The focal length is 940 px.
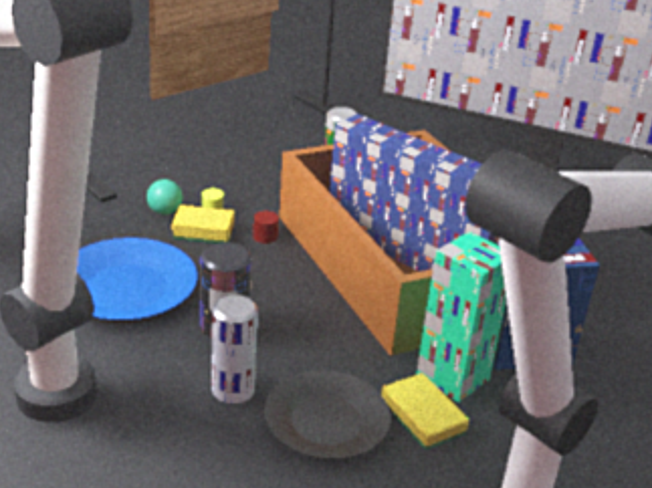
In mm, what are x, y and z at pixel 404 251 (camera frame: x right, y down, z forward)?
(120, 11, 1446)

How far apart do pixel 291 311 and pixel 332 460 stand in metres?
0.29

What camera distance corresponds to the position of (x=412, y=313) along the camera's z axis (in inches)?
49.11

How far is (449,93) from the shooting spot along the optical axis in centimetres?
167.1

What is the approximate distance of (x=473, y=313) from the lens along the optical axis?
1130 millimetres

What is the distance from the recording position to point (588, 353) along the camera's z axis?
130.8 cm

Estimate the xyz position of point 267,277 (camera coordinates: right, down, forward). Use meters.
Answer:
(-0.088, 0.050, 1.407)

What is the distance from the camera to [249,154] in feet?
5.70

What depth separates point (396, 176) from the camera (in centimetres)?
139.8

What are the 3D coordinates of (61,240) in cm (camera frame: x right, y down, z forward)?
(-27.8, -0.3, 98.1)

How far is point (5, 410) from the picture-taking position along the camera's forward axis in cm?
113.1

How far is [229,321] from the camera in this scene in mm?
1097

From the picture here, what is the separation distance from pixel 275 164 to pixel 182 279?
415 millimetres

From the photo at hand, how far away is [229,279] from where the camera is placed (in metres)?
1.21

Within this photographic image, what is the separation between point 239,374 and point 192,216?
40.8 cm
